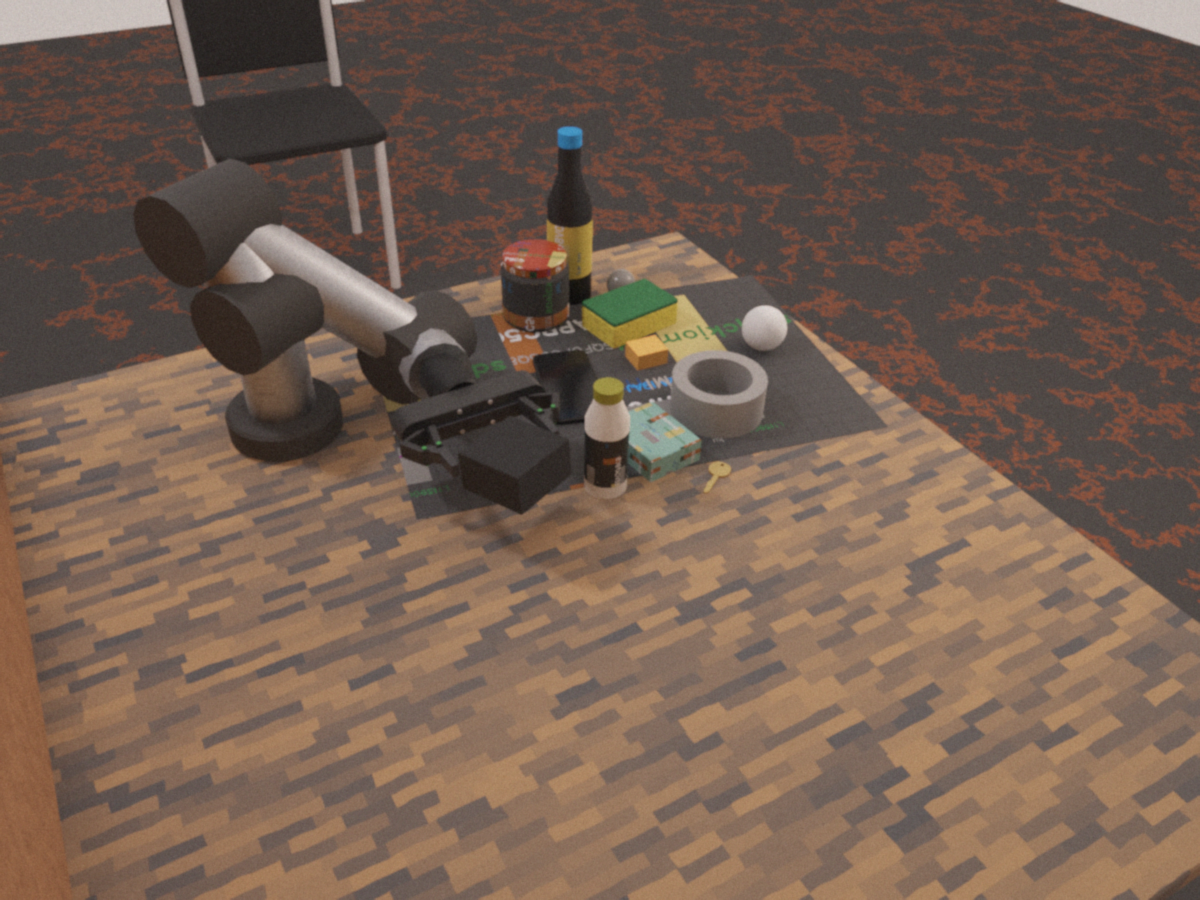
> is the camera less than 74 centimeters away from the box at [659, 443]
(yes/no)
no
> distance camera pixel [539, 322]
about 130 centimeters
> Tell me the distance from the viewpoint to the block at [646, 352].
about 125 centimeters
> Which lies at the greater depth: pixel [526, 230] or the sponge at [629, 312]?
pixel [526, 230]
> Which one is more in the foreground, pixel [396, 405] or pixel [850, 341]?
pixel [396, 405]
